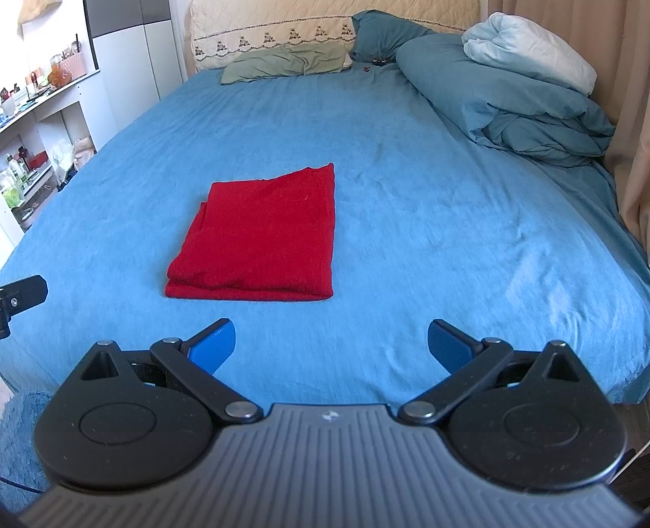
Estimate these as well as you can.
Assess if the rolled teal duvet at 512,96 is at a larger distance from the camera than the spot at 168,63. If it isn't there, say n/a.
No.
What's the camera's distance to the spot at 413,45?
It's 39.4in away.
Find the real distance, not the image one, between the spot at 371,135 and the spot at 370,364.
~23.1in
